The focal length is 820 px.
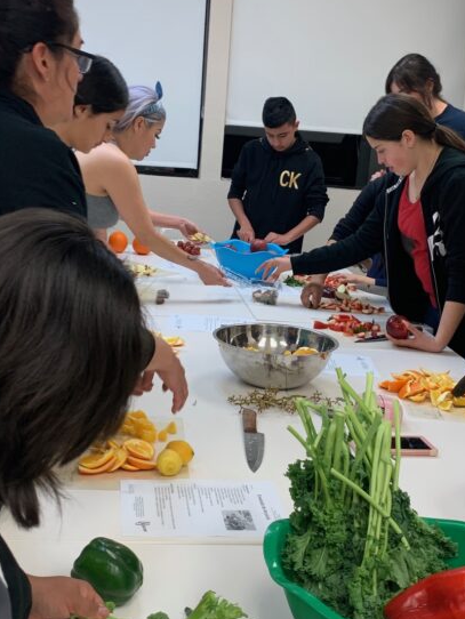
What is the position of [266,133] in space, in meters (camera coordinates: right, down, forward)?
(0.20, -1.03, 4.79)

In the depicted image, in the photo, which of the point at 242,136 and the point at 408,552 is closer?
the point at 408,552

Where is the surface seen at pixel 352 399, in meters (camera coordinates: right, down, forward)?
(0.19, 0.14, 1.30)

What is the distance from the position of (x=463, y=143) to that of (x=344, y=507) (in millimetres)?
2001

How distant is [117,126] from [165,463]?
1844 millimetres

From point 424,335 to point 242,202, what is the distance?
7.86 ft

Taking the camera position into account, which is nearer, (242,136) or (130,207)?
(130,207)

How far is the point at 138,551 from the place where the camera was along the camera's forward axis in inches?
53.9

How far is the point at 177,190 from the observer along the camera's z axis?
5695 mm

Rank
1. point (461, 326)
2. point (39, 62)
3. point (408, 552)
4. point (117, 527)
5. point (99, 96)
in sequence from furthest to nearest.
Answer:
1. point (461, 326)
2. point (99, 96)
3. point (39, 62)
4. point (117, 527)
5. point (408, 552)

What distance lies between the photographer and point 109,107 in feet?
7.72

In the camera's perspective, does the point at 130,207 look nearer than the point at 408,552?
No

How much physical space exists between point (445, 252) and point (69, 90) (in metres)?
1.47

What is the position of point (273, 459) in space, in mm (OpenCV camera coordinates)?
(89, 324, 1781)

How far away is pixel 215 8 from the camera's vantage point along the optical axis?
5.46m

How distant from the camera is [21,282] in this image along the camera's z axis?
0.75 meters

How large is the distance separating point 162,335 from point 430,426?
36.6 inches

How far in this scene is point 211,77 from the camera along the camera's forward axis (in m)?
5.55

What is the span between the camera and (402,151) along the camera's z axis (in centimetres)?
280

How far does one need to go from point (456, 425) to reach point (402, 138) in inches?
43.7

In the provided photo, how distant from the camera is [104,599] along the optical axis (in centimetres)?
118

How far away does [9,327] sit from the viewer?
741mm

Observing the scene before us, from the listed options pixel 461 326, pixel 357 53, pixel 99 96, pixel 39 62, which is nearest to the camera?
pixel 39 62
